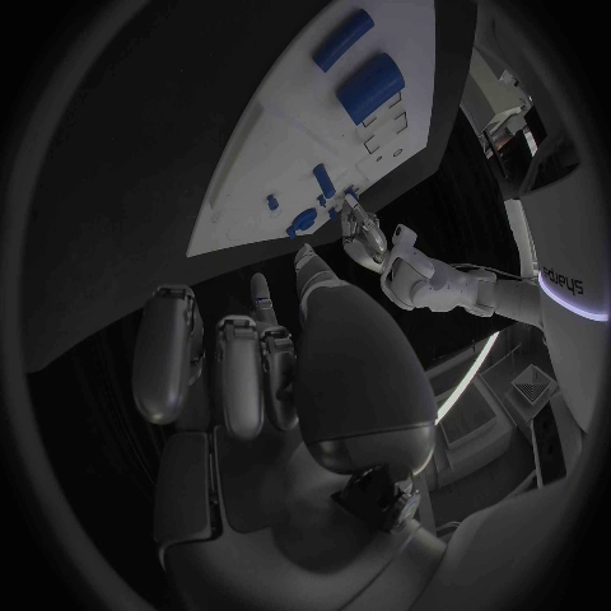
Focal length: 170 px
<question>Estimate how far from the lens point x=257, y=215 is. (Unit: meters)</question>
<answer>0.262 m</answer>
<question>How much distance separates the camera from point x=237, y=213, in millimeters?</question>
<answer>223 mm</answer>
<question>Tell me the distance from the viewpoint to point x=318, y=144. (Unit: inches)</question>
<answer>6.4 in</answer>
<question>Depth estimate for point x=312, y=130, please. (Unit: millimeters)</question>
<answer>152 mm</answer>
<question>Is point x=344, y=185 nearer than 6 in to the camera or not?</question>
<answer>nope</answer>
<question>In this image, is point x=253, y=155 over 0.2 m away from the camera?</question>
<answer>nope</answer>
